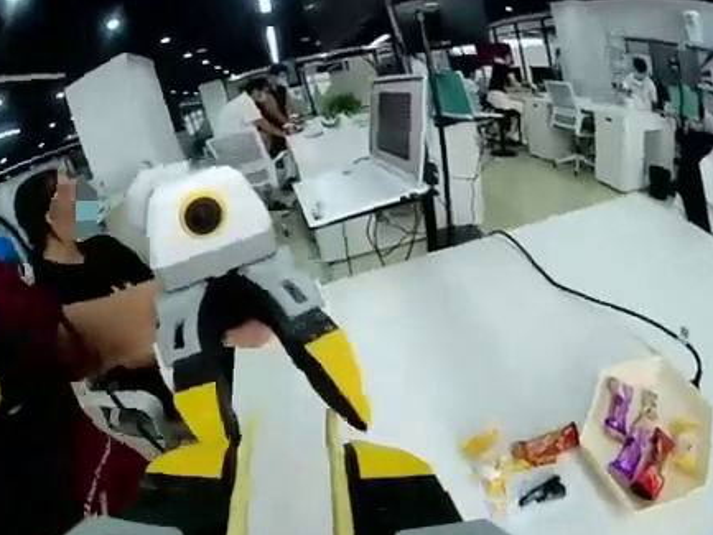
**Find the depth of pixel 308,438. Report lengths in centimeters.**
37.9

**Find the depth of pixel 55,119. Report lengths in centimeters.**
366.4

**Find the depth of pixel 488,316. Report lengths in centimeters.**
51.4

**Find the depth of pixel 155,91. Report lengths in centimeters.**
404.4

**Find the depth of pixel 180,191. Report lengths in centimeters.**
17.2

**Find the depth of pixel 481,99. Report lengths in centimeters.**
383.7

